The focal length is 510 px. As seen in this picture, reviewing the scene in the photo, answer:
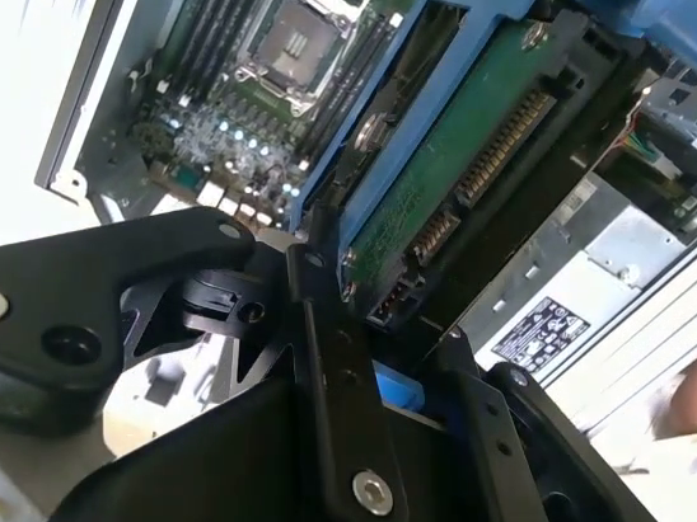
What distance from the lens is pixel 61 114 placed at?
1.032 feet

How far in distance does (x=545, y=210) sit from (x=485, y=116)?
0.023 m

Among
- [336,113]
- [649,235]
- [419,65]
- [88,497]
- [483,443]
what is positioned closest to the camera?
[88,497]

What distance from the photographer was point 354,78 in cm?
44.4

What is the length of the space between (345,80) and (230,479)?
424mm

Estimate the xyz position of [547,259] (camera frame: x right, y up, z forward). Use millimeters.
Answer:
(154, 1, 392)

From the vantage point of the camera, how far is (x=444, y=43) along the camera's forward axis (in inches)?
5.80

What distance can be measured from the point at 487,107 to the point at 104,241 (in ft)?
0.263

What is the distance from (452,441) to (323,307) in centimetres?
3.5

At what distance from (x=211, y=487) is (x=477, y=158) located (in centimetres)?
7.8

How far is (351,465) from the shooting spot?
0.068m

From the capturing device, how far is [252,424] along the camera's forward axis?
0.076 m

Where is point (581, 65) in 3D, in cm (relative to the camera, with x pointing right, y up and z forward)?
(4.3, 3.6, 9.3)

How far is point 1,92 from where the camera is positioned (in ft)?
1.017

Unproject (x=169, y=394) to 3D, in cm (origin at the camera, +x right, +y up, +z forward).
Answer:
(-23.2, -17.3, 64.7)

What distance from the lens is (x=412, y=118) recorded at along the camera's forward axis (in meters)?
0.137

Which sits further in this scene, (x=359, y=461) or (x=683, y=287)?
(x=683, y=287)

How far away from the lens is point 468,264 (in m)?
0.110

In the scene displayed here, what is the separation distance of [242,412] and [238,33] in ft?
1.372

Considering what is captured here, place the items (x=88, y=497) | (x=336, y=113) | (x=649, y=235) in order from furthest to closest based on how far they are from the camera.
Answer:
(x=336, y=113)
(x=649, y=235)
(x=88, y=497)

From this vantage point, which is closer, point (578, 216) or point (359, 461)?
point (359, 461)

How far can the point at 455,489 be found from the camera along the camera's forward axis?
0.084 m

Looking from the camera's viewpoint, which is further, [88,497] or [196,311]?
[196,311]
